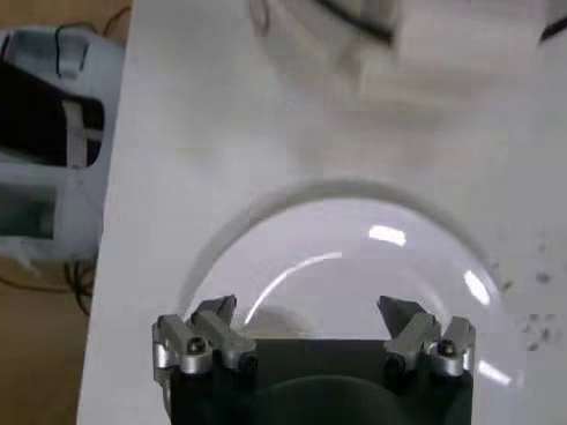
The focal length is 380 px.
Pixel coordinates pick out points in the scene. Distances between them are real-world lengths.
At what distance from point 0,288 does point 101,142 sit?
1.825ft

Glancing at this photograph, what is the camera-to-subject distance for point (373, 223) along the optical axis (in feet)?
1.177

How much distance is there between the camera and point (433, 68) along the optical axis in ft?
0.667

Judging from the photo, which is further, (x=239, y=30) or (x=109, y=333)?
(x=239, y=30)

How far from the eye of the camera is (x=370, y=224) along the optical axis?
359 mm

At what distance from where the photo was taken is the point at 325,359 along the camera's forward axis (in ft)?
0.492

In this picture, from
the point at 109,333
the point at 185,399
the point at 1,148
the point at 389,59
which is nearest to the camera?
the point at 185,399

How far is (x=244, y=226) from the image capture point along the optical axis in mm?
375

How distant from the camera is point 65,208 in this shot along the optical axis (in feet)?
2.780

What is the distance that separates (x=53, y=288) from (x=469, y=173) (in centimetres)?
110.9

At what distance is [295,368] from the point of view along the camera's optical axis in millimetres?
145

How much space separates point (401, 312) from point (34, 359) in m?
1.182

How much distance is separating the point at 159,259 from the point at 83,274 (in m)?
0.852

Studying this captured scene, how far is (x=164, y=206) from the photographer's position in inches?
14.72

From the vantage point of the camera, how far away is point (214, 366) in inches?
5.72

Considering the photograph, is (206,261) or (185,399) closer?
(185,399)

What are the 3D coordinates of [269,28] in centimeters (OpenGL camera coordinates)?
(-1.5, 19.9, -40.9)

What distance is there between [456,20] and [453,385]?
176 millimetres

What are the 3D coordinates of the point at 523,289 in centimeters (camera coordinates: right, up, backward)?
(24.5, -7.8, -37.9)

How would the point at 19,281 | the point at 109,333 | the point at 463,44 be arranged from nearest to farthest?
the point at 463,44 → the point at 109,333 → the point at 19,281

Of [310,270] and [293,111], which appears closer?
[310,270]

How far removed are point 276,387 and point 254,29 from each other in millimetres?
379

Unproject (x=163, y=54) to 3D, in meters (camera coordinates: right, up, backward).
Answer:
(-0.126, 0.166, -0.399)
